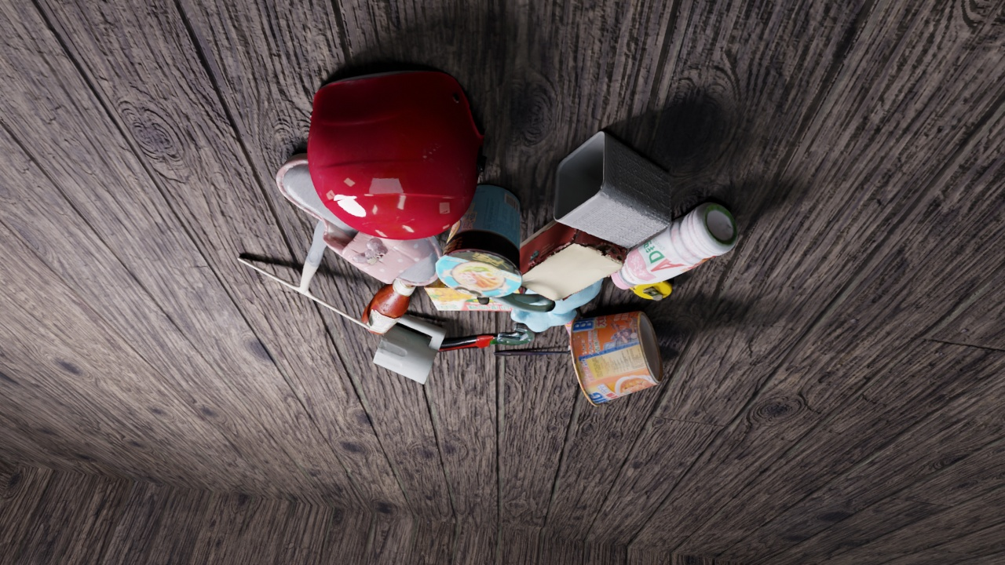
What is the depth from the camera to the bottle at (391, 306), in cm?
118.4
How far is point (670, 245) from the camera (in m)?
0.93
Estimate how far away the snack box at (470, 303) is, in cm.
116.7
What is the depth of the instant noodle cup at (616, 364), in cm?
117.1
